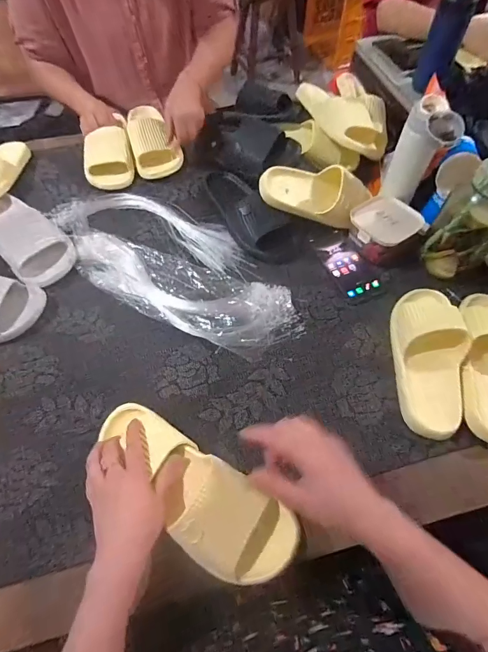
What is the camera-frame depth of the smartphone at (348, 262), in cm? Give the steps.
Edges: (332, 231), (375, 297)
Real size parallel to the image plane ≈ 14.6 cm
Size in the image = √((375 - 332)² + (297 - 231)²) = 79 px
Focal length ≈ 360 px
Depth = focal length · real size / size in the image = 360 · 14.6 / 79 = 66.5 cm
